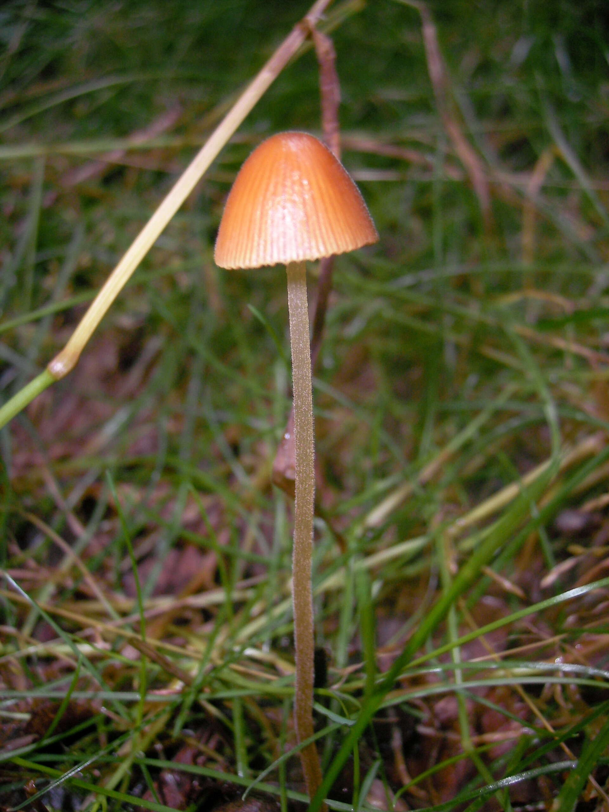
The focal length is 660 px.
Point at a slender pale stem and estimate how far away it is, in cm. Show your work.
Position in the image: (304, 518)
Edge pixels: (299, 262), (312, 794)
Size in pixels = sqrt((312 - 299)^2 + (794 - 262)^2) = 532 px
Real size ≈ 6.9 cm
Depth = focal length * real size / size in pixels = 660 * 6.9 / 532 = 8.6 cm
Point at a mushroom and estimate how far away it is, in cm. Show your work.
Position in the image: (297, 230)
Edge pixels: (292, 132), (312, 795)
Size in pixels = sqrt((312 - 292)^2 + (795 - 132)^2) = 663 px
Real size ≈ 7.9 cm
Depth = focal length * real size / size in pixels = 660 * 7.9 / 663 = 7.9 cm
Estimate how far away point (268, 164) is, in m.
0.078
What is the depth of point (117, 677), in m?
0.113
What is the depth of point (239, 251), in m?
0.077
